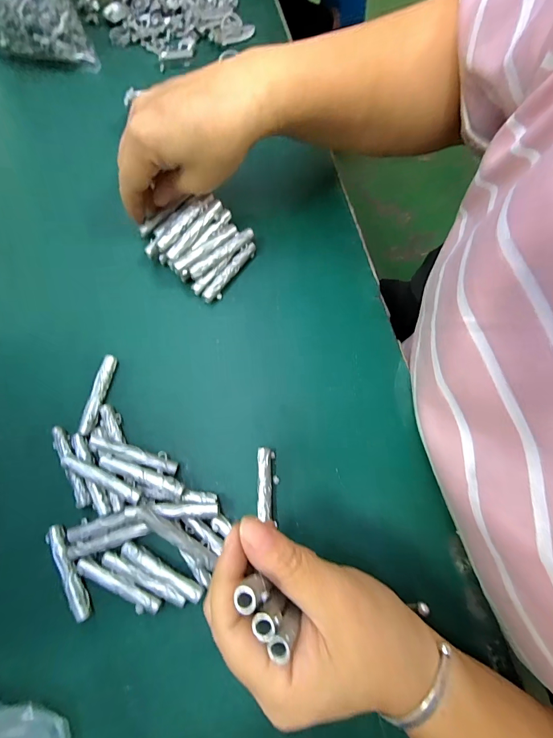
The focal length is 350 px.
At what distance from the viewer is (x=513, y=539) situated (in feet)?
0.57

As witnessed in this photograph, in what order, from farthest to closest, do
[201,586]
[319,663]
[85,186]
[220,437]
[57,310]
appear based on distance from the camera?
1. [85,186]
2. [57,310]
3. [220,437]
4. [201,586]
5. [319,663]

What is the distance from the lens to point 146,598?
0.22 meters

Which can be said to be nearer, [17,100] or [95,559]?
[95,559]

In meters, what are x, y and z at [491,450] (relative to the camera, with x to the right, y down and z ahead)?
(0.117, 0.045, 0.194)

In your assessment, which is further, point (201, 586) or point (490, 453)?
point (201, 586)

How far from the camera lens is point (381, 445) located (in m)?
0.25

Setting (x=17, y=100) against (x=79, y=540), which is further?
(x=17, y=100)

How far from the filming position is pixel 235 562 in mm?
158

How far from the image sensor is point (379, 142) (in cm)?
28.8

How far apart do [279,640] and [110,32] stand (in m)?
0.56

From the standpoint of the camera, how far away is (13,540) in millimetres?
247

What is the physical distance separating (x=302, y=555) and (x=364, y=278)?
0.22 m

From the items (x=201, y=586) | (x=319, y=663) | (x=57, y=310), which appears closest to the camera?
(x=319, y=663)

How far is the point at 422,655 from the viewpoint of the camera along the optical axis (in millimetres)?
153

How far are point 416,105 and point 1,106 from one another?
0.40 m

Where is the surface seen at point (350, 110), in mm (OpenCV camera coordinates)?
(50, -176, 253)

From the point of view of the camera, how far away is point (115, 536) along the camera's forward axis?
0.23 metres

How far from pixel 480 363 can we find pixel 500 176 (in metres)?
0.11

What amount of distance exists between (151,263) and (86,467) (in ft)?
0.56

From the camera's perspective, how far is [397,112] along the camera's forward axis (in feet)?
0.87

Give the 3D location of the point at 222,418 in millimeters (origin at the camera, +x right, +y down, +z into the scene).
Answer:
(-42, 39, 268)

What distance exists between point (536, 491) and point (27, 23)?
0.55 metres
